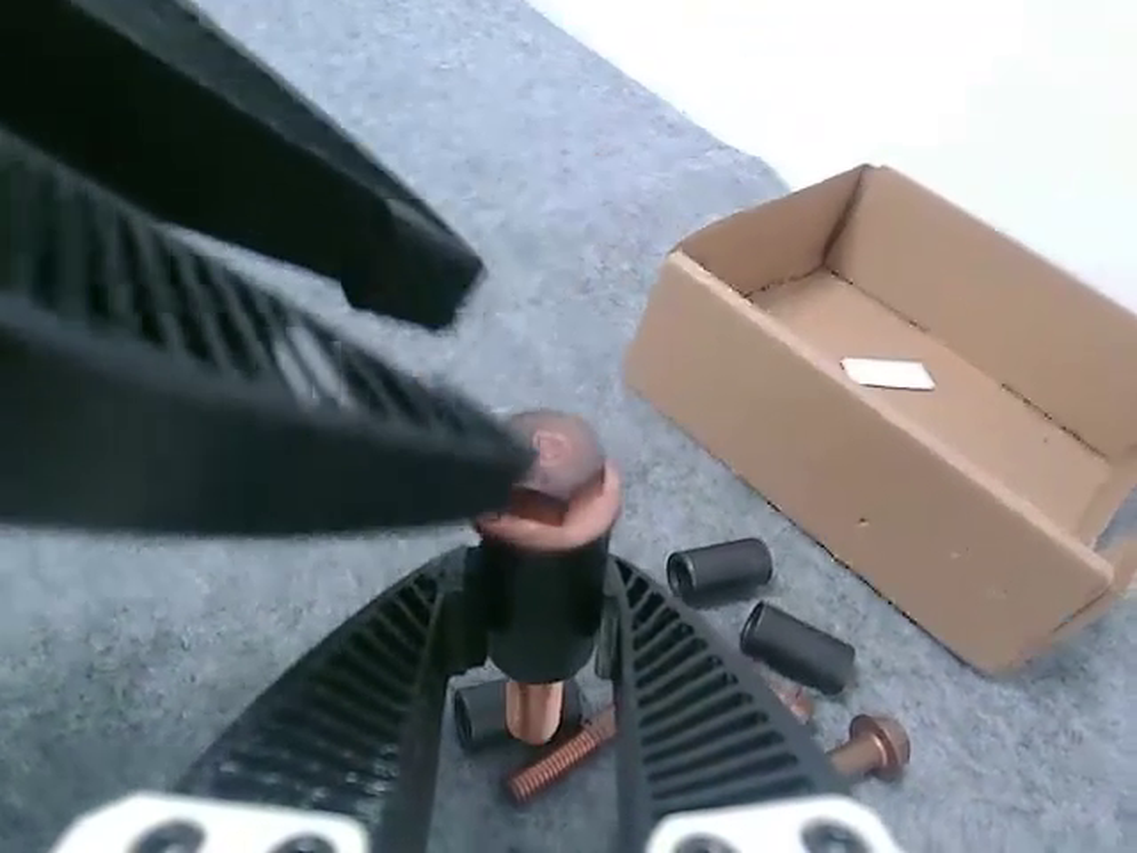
The copper bolt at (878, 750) is the target; the vertical direction the white label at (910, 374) needs to travel in the image is down.
toward the cardboard box at (969, 493), the camera-relative depth direction for the white label: closer
Sliding the cardboard box at (969, 493) over to the copper bolt would move it in the image in this vertical direction: down.
Distance to the camera of the white label, compared with the copper bolt: farther.
